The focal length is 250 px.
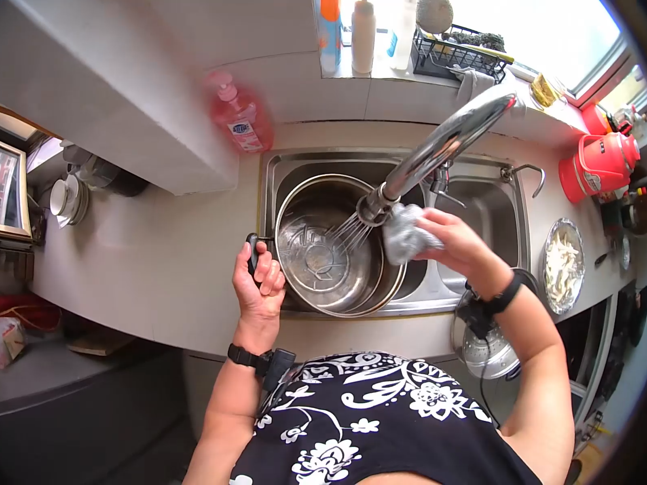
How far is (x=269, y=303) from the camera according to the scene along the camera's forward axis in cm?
36.2

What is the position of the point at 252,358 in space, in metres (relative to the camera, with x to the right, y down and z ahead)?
(-0.102, 0.175, 0.332)

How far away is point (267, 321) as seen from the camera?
1.178 ft

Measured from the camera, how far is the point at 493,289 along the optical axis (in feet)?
0.947

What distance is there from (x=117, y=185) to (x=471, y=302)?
31.98 inches

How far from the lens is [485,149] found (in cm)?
57.1

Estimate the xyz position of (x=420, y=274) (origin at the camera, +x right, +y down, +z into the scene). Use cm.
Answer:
(24.3, 8.0, 58.8)

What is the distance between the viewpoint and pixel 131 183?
48.7 cm

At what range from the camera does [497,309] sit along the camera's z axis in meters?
0.289

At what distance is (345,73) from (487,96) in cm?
34.6

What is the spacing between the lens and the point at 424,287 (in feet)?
1.804

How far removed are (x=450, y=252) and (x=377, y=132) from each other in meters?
0.403

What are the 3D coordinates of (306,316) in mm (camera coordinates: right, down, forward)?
(-43, 203, 666)

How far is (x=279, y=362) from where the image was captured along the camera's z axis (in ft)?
1.078

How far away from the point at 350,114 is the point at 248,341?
21.23 inches

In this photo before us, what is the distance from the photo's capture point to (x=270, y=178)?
577 millimetres
